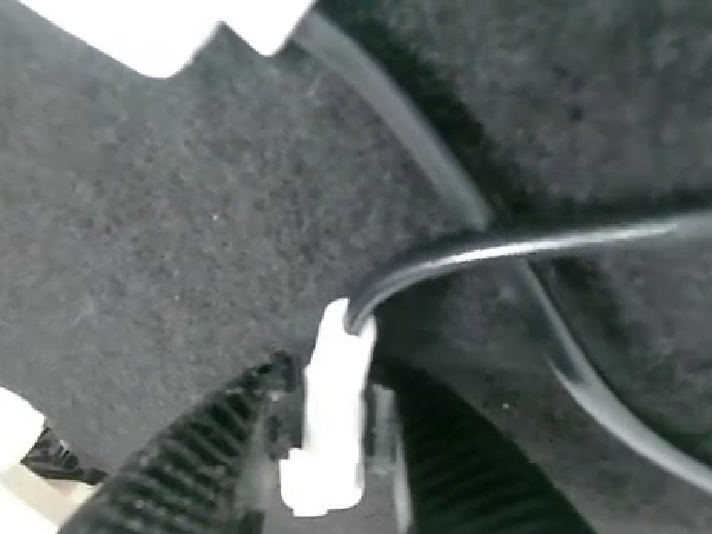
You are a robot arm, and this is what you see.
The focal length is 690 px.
1. The small white two-prong plug @ column 332, row 407 is how far from the camera?
11.7 centimeters
2. Can you tell how far the point at column 484, row 195 is from the camera?
9.6 centimeters
3. Compared with the point at column 533, row 347, is the point at column 499, row 46 closer to the camera? Yes or no?
yes
4. Could you estimate how far the point at column 700, row 43 is from the camera?
7.5 centimeters
5. The point at column 533, row 347 and the small white two-prong plug @ column 332, row 407: distance?
3.5 centimeters
